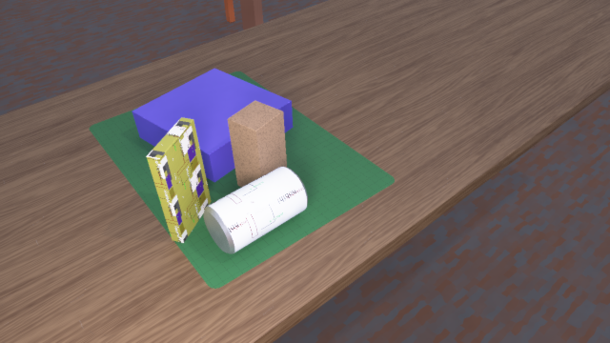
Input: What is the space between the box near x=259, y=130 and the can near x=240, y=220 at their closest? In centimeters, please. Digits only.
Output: 0.6
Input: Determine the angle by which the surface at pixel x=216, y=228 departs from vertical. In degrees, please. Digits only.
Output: 1
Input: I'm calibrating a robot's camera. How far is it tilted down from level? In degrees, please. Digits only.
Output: 40
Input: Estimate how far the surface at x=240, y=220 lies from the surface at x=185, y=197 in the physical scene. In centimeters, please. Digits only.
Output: 8.4
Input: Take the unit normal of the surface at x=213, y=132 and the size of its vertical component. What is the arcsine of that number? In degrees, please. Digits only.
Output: 90
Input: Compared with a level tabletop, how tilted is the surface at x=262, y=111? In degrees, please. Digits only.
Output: 0
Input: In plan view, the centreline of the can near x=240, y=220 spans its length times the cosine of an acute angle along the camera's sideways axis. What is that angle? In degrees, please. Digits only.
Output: 40
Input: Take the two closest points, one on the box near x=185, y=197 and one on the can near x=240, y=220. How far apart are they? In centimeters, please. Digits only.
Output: 2.4
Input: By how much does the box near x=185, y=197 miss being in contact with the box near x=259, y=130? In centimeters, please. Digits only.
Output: 4.7
